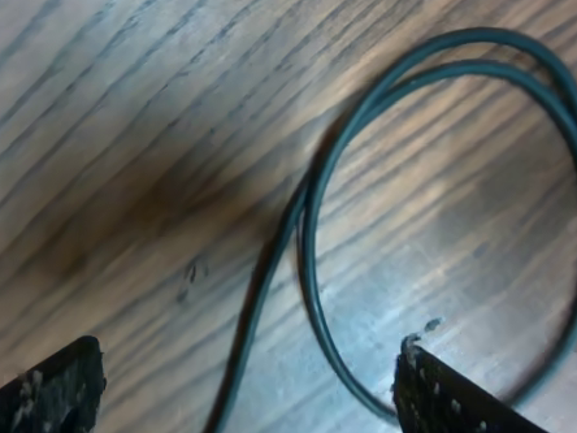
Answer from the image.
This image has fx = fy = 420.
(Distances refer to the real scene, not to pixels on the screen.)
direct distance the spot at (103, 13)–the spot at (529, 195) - 0.14 m
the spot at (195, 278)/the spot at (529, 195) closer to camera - The spot at (195, 278)
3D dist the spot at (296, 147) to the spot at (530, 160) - 0.08 m
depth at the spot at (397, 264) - 0.14 m
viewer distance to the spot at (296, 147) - 0.12 m
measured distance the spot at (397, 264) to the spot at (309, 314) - 0.03 m
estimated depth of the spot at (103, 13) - 0.10 m
